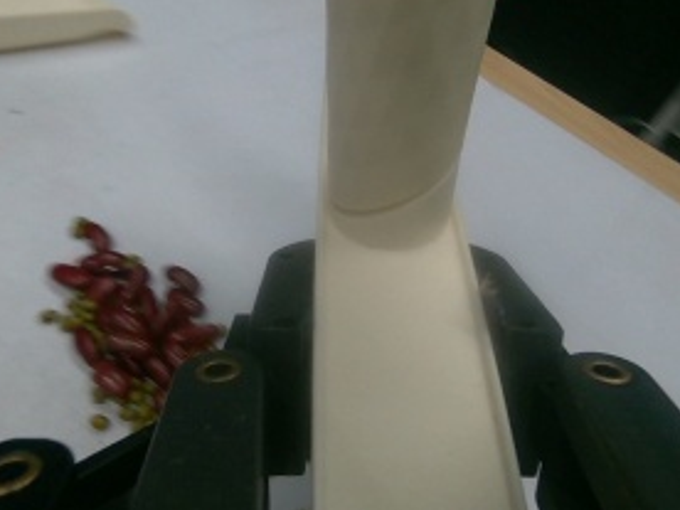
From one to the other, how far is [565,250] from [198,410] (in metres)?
0.24

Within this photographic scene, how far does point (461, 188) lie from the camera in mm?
283

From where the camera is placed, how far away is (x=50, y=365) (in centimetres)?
16.6

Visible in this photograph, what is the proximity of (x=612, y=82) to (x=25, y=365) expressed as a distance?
1.72 meters

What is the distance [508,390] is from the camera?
3.14 inches

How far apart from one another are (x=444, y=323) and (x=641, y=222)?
0.878ft

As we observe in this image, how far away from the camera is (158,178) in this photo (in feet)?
0.77

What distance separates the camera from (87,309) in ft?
0.59

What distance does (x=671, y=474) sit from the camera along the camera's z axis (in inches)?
2.09

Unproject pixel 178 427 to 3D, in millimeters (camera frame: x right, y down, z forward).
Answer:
(-18, 20, 61)

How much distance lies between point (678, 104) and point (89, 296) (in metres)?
1.60

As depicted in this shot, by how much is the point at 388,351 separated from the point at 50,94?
242 mm

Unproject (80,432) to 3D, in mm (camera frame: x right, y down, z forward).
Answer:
(-76, 52, 155)

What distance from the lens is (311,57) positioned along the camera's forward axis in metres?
0.34

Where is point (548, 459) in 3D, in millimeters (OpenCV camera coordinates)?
(29, 28, 73)

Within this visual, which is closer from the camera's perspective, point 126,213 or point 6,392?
point 6,392

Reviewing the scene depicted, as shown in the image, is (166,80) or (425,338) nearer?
(425,338)

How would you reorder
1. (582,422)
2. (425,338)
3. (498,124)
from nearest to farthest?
(582,422) < (425,338) < (498,124)

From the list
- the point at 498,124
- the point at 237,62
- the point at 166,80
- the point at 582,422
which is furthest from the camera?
the point at 498,124

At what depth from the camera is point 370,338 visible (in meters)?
0.09

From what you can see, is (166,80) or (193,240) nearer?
(193,240)

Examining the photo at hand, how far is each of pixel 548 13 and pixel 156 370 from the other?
1.81 meters

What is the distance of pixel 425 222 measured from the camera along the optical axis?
100 mm
